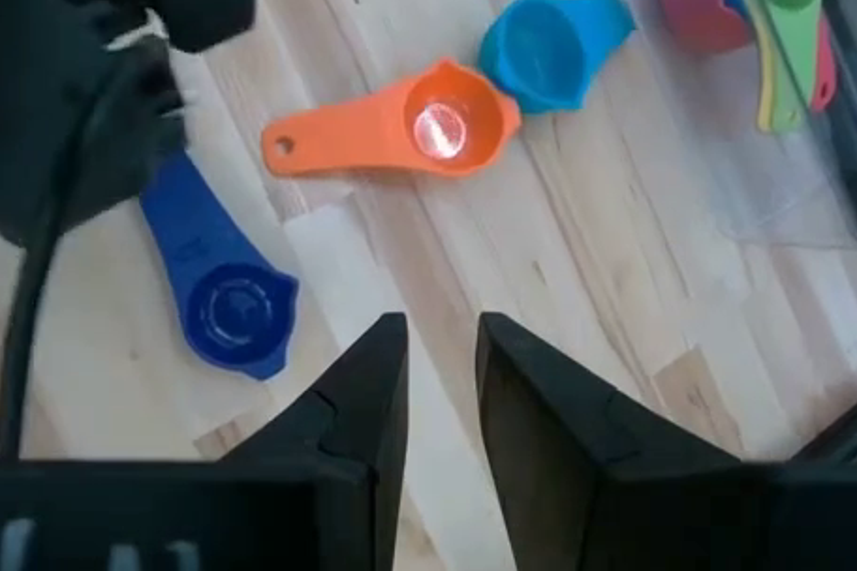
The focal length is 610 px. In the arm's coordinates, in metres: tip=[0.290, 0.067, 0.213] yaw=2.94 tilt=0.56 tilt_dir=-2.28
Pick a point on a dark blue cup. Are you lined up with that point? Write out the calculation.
Dark blue cup: pixel (235, 308)
Going straight down, the gripper lands at: (287, 316)
Error right in the image ~ -0.025 m
Error up in the image ~ 0.004 m
Image right, in the arm's axes = (cos(yaw), sin(yaw)) = (cos(2.94), sin(2.94)) = (-0.980, 0.200)
Image up, in the arm's axes = (-sin(yaw), cos(yaw)) = (-0.200, -0.980)
Move = error right * image right + error up * image up = -0.025 * (-0.980, 0.200) + 0.004 * (-0.200, -0.980) = (0.024, -0.009) m
New position = tip + move = (0.290, 0.067) + (0.024, -0.009) = (0.314, 0.058) m
Distance to move = sqrt(0.024**2 + (-0.009)**2) = 0.026 m
Lined up (within 0.02 m)? 0.026 >= 0.02, so no
